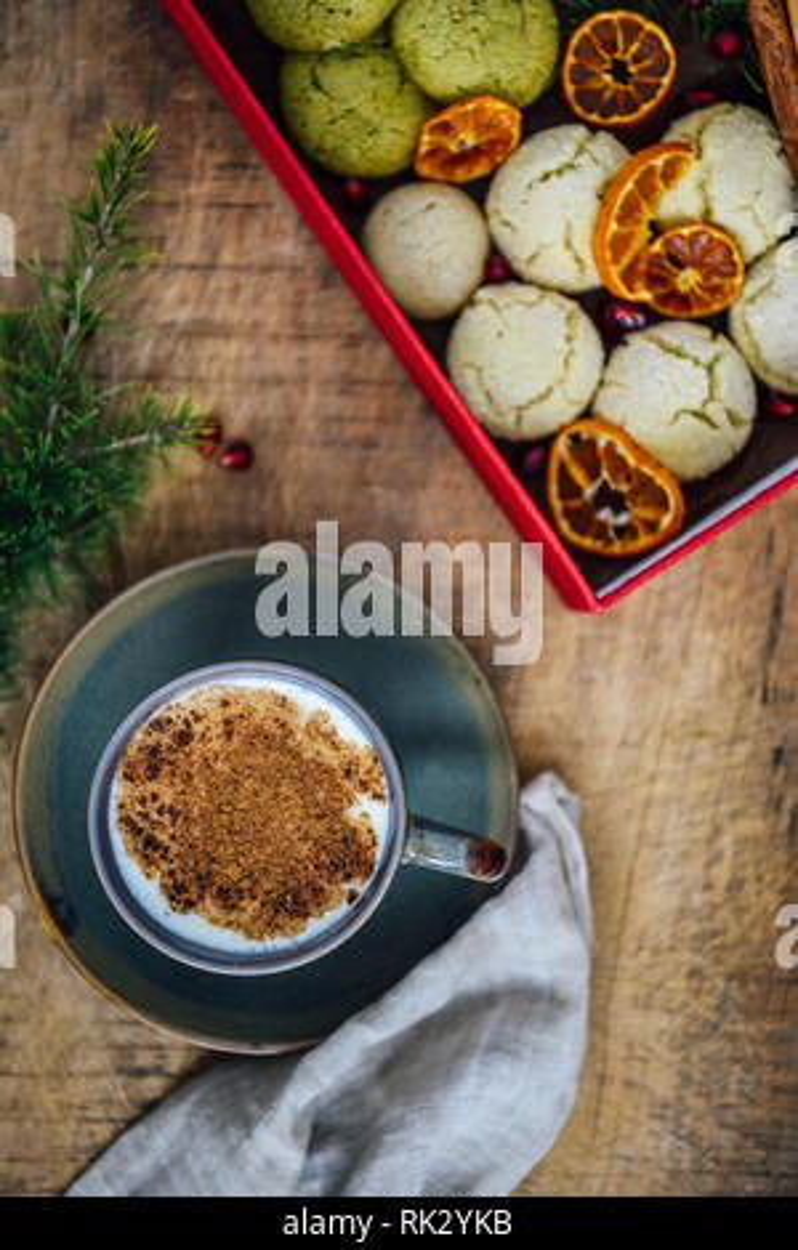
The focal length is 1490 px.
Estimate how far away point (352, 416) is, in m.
0.47
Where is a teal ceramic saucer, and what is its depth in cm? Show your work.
Position in the image: (222, 631)
Endpoints: (14, 817), (514, 775)
Apparent size = √((514 − 14)² + (817 − 775)²) = 502 px
True size ≈ 14.8 cm
Depth = focal length × true size / apparent size = 1490 × 14.8 / 502 = 43.9 cm
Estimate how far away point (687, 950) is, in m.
0.48
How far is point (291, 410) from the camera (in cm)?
46.8
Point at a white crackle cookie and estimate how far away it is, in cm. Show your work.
Position in the image: (554, 206)
Endpoints: (535, 280), (573, 126)
Apparent size = √((573 − 535)² + (280 − 126)²) = 159 px
True size ≈ 4.8 cm
Depth = focal length × true size / apparent size = 1490 × 4.8 / 159 = 45.0 cm
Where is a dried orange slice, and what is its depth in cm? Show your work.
Position in the image: (634, 216)
Endpoints: (607, 288), (661, 144)
Apparent size = √((661 − 607)² + (288 − 144)²) = 154 px
True size ≈ 4.6 cm
Depth = focal length × true size / apparent size = 1490 × 4.6 / 154 = 44.5 cm
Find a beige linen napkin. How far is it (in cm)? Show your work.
Position in the image: (405, 1062)
Endpoints: (75, 1195), (586, 945)
Apparent size = √((586 − 75)² + (1195 − 945)²) = 569 px
True size ≈ 17.3 cm
Depth = focal length × true size / apparent size = 1490 × 17.3 / 569 = 45.3 cm
